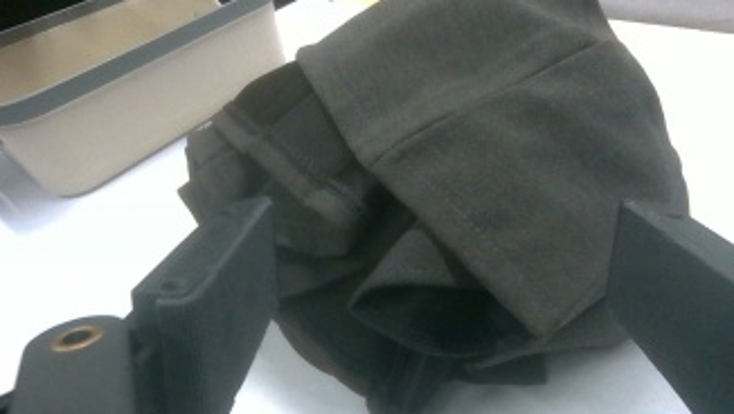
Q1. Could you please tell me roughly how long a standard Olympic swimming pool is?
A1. 50 metres

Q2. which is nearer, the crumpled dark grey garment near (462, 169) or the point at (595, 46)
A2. the crumpled dark grey garment near (462, 169)

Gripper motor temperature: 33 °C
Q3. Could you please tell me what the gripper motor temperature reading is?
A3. 33 °C

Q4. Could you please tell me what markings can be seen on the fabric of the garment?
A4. The fabric is plain, with visible lines of stitching and seams running across it.

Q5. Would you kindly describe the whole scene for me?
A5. A crumpled dark grey garment lies on a white surface between two dark gripper fingers. Behind it at the upper left is an open beige bin with a grey rim.

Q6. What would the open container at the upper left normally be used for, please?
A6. It would normally be used for storing or holding things.

